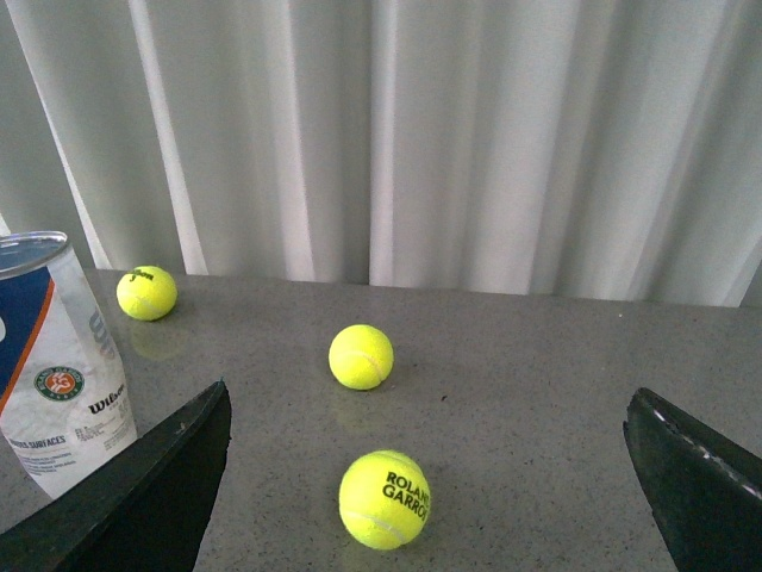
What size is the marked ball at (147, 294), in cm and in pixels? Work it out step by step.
True span ≈ 6.7 cm
Opposite edges: (147, 266), (147, 319)
Span in the image = 319 − 266 = 53 px
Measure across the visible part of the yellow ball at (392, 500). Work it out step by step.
True span ≈ 6.6 cm
Opposite edges: (339, 500), (430, 500)
Span in the image = 430 − 339 = 91 px
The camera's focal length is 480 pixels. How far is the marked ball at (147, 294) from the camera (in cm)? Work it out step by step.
Depth = focal length × true span / span in the image = 480 × 6.7 / 53 = 60.7 cm
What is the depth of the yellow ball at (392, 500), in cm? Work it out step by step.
Depth = focal length × true span / span in the image = 480 × 6.6 / 91 = 34.8 cm
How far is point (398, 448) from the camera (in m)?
0.44
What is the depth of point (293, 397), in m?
0.50
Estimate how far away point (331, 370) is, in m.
0.54
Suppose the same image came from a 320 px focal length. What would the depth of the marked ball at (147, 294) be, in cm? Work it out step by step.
Depth = focal length × true span / span in the image = 320 × 6.7 / 53 = 40.5 cm
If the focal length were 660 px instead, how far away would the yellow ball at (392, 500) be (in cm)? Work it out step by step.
Depth = focal length × true span / span in the image = 660 × 6.6 / 91 = 47.9 cm
